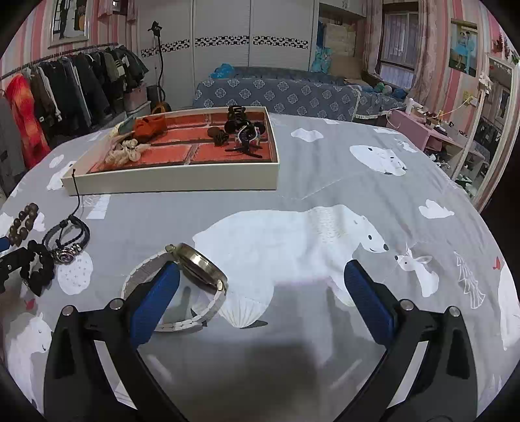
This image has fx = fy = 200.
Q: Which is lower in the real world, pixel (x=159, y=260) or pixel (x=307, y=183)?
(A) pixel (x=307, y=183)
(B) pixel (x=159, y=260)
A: A
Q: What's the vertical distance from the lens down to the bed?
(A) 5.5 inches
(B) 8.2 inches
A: A
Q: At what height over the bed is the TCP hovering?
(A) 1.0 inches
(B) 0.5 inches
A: A
